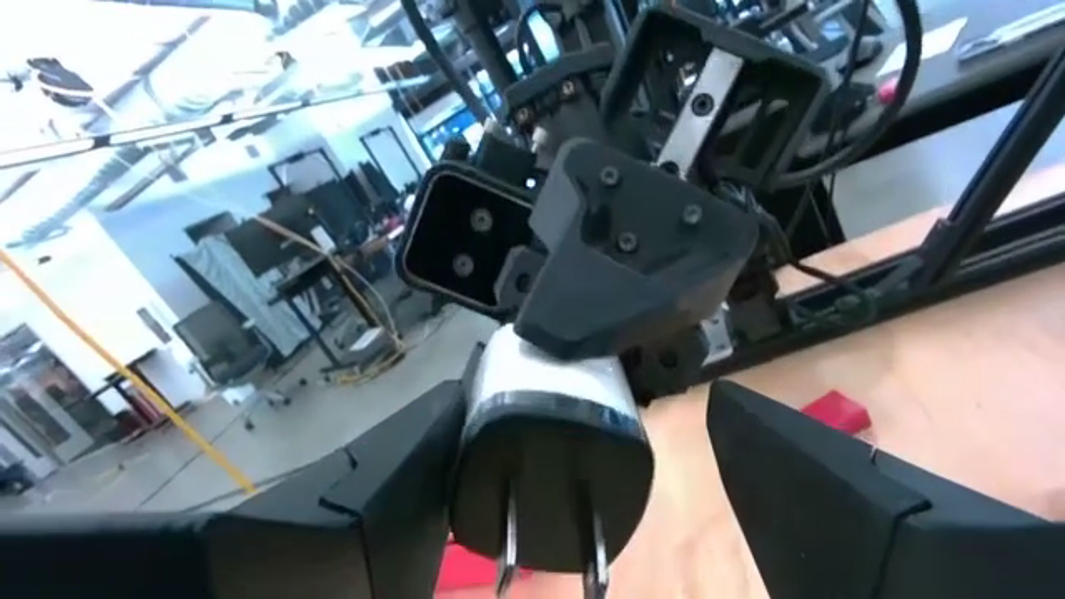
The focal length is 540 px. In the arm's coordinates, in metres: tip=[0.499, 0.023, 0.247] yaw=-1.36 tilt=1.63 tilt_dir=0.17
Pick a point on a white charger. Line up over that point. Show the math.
White charger: at (549, 448)
Going straight down, the gripper lands at: (586, 398)
Error right in the image ≈ -0.006 m
Error up in the image ≈ -0.022 m
Image right, in the arm's axes = (cos(yaw), sin(yaw)) = (cos(-1.36), sin(-1.36)) = (0.209, -0.978)
Image up, in the arm's axes = (-sin(yaw), cos(yaw)) = (0.978, 0.209)
Move = error right × image right + error up × image up = -0.006 × (0.209, -0.978) + (-0.022) × (0.978, 0.209) = (-0.023, 0.001) m
Target = tip + move = (0.499, 0.023) + (-0.023, 0.001) = (0.476, 0.024) m
Distance to move = √((-0.023)² + 0.001²) = 0.023 m
Lined up already (within 0.02 m)? 0.023 ≥ 0.02, so no
